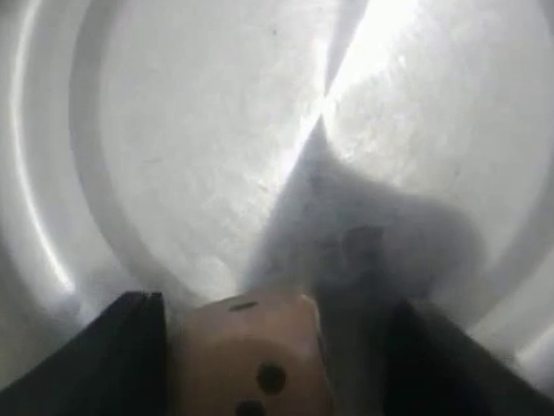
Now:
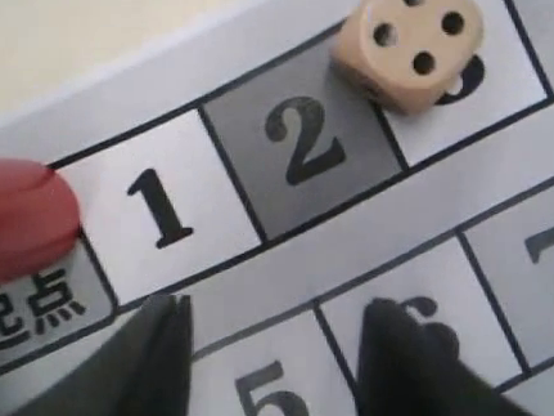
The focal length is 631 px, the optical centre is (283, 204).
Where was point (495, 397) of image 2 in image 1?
on the gripper
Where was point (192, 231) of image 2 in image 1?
out of view
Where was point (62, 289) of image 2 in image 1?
out of view
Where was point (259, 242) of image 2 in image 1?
out of view
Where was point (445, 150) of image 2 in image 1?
out of view
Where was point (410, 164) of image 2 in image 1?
out of view
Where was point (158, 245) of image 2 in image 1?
out of view
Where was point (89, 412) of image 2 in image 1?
on the gripper
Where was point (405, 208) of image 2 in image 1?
out of view
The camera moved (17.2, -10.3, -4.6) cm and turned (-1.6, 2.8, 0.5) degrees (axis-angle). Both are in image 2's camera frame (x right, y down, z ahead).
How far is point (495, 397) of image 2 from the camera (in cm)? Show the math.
Match in image 1: it moves with the camera, so can't triangulate
Depth: about 8.3 cm
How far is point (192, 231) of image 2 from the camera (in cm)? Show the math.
Match in image 1: out of view, so can't triangulate
Depth: about 18.2 cm
